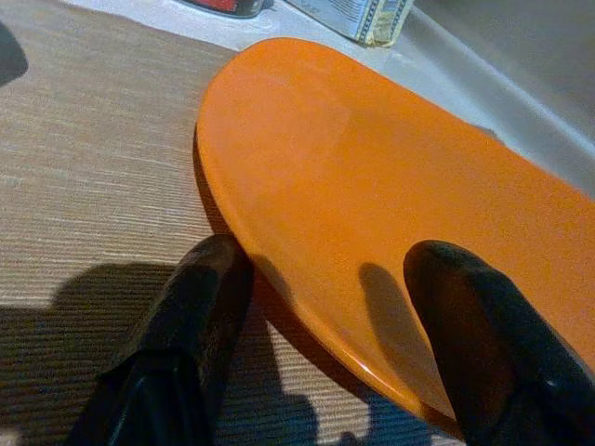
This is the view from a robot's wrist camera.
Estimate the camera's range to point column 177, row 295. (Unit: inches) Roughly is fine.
3in
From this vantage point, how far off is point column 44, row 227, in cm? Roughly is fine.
10cm
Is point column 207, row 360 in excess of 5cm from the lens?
yes
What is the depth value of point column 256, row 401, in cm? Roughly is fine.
9cm
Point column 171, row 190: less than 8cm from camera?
no
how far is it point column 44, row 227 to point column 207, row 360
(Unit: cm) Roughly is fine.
6cm
